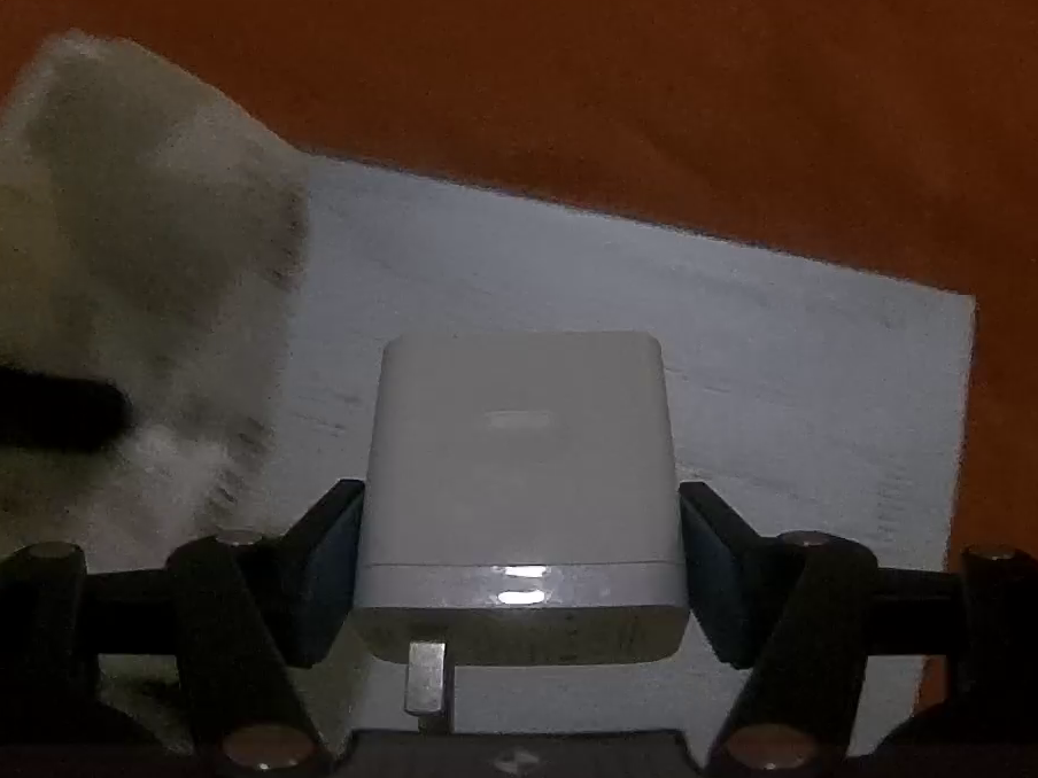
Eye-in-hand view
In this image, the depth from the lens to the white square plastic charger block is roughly 4.7 inches.
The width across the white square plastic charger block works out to 1.8 inches.
